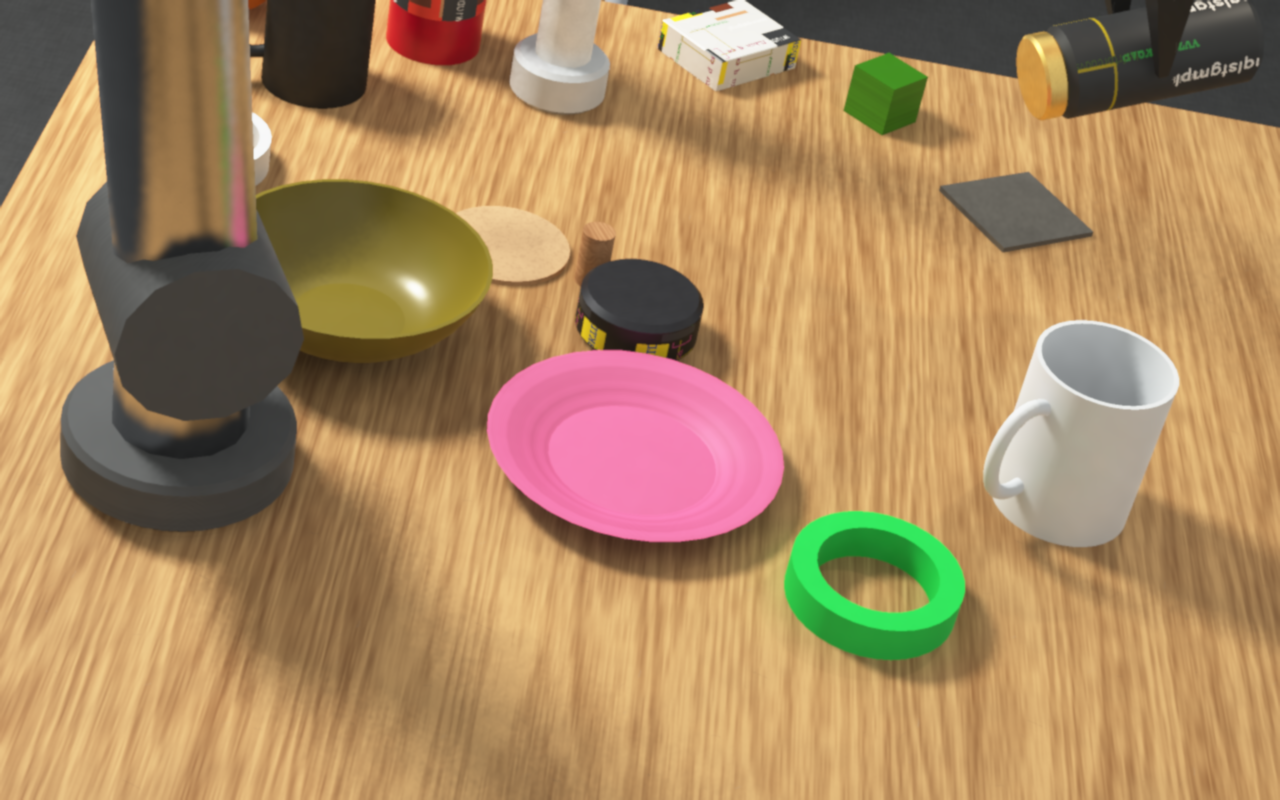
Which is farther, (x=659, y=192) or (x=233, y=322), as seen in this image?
(x=659, y=192)

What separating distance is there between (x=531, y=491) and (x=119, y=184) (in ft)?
1.05

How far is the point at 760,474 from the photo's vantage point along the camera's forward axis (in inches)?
57.82

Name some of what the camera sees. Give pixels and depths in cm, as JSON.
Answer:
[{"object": "can", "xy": [639, 309], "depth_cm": 155.5}, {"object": "cylinder", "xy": [594, 248], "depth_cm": 160.4}]

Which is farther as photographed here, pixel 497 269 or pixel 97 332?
pixel 497 269

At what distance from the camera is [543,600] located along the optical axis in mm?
1364

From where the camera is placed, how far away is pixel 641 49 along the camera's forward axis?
6.270ft

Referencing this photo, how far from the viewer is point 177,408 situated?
1.31 metres

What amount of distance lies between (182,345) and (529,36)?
62.2cm

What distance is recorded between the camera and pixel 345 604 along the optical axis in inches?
52.51

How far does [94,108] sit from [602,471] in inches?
20.37

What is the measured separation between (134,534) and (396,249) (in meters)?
0.33

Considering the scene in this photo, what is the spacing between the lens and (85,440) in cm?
135.5

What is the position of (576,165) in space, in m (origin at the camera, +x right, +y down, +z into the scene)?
(-0.048, -0.177, 1.752)

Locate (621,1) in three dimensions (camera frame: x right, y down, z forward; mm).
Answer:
(-23, -500, 2904)

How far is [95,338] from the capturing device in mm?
1489

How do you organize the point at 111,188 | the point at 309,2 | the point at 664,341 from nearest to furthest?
the point at 111,188 → the point at 664,341 → the point at 309,2

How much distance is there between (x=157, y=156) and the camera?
122.6cm
